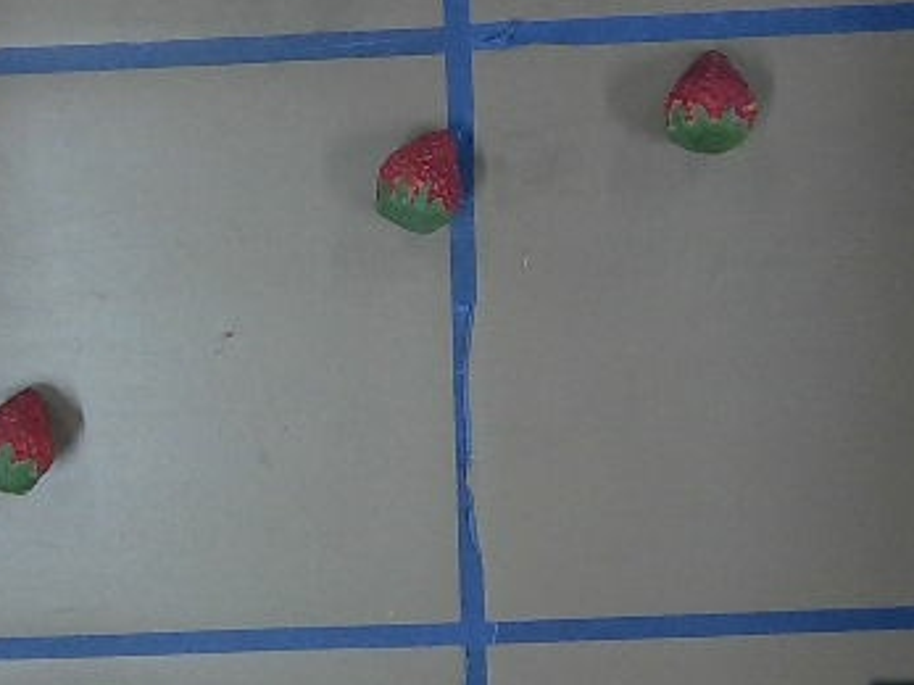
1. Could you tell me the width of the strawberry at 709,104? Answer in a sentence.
I'd estimate 3.1 centimetres.
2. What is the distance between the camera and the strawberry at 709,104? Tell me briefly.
Somewhere near 42.8 centimetres.
